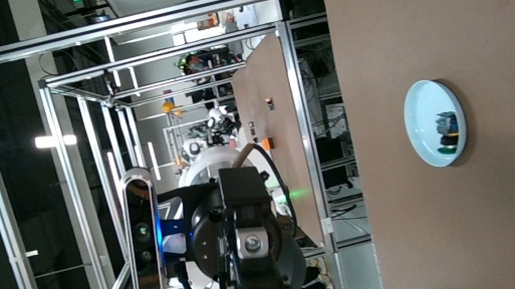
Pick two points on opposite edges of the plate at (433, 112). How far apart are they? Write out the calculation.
True size: about 17.9 cm
Opposite edges: (428, 80), (442, 166)
Size in the image = sqrt((442 - 428)^2 + (166 - 80)^2) = 87 px
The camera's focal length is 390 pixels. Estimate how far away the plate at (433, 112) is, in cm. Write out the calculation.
Depth = focal length * true size / size in the image = 390 * 17.9 / 87 = 80.2 cm
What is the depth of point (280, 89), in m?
2.152
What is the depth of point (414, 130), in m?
0.865
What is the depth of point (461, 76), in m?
0.704
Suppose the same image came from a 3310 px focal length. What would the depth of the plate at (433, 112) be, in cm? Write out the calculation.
Depth = focal length * true size / size in the image = 3310 * 17.9 / 87 = 681.0 cm
